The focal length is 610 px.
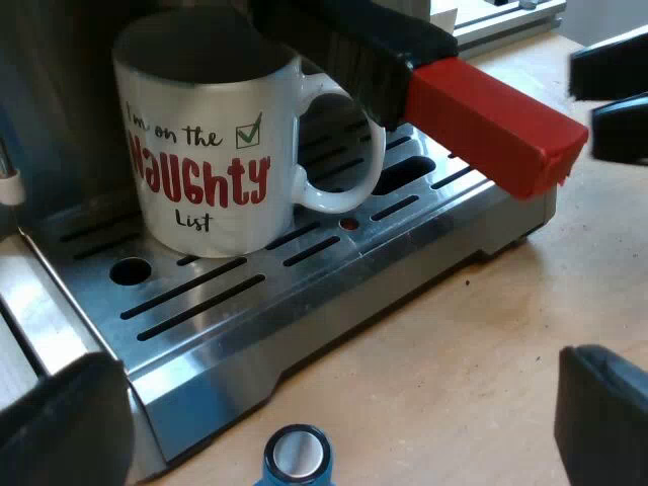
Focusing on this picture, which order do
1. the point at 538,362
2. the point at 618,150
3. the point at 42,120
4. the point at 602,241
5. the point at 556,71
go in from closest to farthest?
the point at 618,150, the point at 42,120, the point at 538,362, the point at 602,241, the point at 556,71

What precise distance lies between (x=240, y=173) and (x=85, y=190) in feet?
0.32

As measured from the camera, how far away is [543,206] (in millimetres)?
401

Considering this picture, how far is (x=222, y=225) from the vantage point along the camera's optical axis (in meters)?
0.29

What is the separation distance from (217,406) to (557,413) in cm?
18.7

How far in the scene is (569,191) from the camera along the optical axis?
1.542ft

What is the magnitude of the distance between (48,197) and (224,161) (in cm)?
10.3

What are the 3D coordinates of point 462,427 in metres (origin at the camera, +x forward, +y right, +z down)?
(0.312, 0.066, 0.086)

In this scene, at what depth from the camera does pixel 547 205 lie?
405 millimetres

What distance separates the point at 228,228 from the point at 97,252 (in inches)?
2.64

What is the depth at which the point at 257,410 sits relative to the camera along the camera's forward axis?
1.018ft

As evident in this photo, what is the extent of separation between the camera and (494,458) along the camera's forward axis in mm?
301

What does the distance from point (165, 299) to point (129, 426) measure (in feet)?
0.57

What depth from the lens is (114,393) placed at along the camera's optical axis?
0.373ft

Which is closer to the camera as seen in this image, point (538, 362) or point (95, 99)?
point (95, 99)

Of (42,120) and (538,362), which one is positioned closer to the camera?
(42,120)

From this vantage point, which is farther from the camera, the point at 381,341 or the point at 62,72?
the point at 381,341

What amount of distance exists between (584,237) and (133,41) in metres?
0.32

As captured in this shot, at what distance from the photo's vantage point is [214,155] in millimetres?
265

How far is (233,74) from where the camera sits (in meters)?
0.27

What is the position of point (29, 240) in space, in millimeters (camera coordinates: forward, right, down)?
(306, -150, -9)

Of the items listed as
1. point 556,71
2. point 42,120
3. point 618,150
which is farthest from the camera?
point 556,71

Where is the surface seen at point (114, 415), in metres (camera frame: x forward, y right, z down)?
(0.113, -0.040, 0.029)
